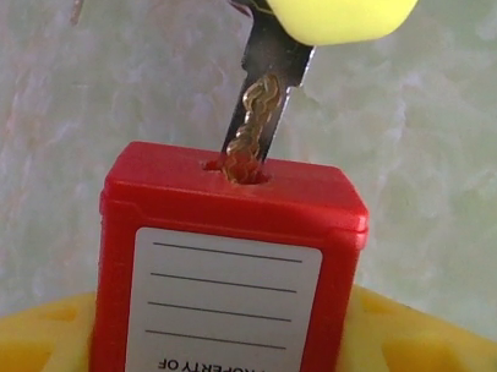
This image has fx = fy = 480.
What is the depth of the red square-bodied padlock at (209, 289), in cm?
7.1
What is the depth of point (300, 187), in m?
0.073
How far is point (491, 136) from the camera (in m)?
0.227
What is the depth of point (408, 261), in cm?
23.2
